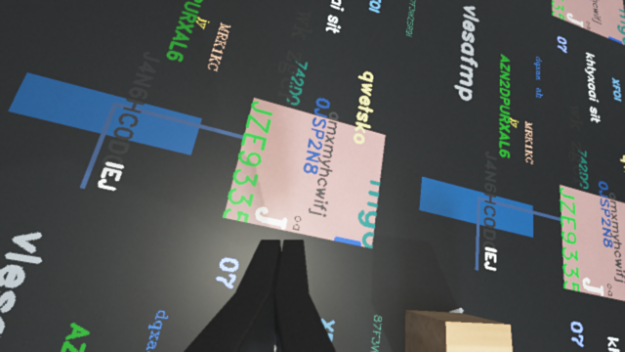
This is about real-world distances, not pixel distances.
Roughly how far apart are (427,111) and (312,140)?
0.212ft

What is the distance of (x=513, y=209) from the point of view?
167 mm

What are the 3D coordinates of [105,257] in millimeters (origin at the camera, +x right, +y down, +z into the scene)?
(-74, 29, 116)

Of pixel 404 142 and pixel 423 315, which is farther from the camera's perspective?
pixel 404 142

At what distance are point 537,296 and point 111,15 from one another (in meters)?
0.232

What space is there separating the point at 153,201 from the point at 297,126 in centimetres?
6.7

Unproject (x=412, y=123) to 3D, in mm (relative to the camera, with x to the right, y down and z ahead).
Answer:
(50, -26, 163)

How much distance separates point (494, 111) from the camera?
0.179 m

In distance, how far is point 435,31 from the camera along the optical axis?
0.182m

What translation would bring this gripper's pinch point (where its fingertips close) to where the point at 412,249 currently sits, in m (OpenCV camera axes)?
(0.055, 0.002, 0.037)

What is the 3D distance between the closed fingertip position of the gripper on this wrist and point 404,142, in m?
0.088

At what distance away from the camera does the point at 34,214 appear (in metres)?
0.114

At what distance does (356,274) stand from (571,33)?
214 millimetres

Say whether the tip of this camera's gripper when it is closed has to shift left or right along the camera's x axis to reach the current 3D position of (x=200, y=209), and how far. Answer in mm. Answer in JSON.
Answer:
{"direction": "left", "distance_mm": 34}

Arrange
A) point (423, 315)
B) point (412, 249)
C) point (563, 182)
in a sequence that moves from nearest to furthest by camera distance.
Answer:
point (423, 315), point (412, 249), point (563, 182)

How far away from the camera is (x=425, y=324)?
12.5cm

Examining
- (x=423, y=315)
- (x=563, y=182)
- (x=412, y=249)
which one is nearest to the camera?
(x=423, y=315)

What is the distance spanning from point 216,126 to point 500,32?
176 millimetres

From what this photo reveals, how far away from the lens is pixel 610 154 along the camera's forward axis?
0.637 feet

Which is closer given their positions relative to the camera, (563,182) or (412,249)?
(412,249)

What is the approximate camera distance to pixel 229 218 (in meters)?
0.130

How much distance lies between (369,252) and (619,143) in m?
0.180

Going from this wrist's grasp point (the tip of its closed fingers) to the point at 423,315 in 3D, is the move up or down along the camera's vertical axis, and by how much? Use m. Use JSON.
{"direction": "down", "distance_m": 0.023}

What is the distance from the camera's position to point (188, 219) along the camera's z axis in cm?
12.6

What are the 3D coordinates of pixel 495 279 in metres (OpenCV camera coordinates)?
(0.087, 0.049, 0.154)

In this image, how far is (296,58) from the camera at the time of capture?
0.155 m

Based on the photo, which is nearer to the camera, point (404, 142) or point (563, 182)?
point (404, 142)
